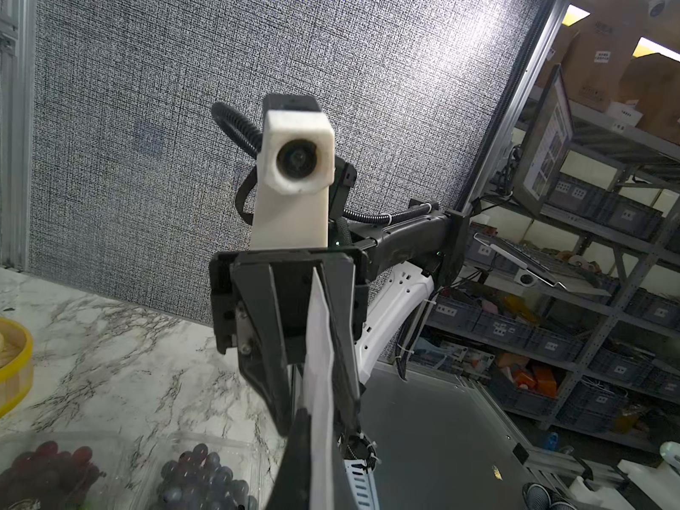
For alignment with the red-fruit box at (36, 470), how should the TCP move across and up or down in its own frame? Roughly is fine.
26 centimeters left, 20 centimeters down
Forward distance along the tool axis, fingertips to the red-fruit box at (36, 470)? Roughly is fine.
9 centimeters
